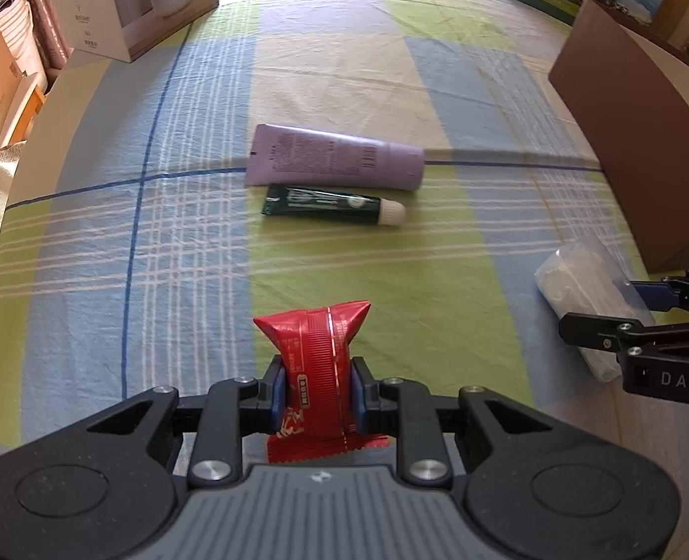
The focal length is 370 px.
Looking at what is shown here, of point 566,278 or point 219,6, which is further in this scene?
point 219,6

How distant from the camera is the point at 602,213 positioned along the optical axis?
257mm

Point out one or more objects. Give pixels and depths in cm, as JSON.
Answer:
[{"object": "green tube", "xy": [330, 205], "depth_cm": 21.2}, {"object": "red packet", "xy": [315, 371], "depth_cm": 13.5}, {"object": "cloth", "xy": [189, 267], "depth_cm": 19.6}]

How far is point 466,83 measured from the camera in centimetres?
29.6

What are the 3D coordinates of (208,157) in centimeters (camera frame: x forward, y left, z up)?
(22.6, 9.0, 8.2)

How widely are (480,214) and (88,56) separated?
0.403 meters

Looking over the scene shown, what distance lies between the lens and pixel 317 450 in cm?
14.0

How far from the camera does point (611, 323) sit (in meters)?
0.156

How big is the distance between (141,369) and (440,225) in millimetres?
194

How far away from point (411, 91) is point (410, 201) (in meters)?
0.117

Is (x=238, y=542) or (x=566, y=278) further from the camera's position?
(x=566, y=278)

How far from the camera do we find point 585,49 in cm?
25.5

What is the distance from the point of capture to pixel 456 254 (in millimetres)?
220

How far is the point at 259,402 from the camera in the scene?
10.4 centimetres

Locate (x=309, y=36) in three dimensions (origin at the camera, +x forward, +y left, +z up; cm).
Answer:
(29.8, 3.0, 23.2)

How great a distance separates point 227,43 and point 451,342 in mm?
317

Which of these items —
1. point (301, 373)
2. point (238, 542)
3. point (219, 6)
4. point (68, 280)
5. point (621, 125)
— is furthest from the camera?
point (219, 6)

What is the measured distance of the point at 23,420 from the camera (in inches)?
5.56
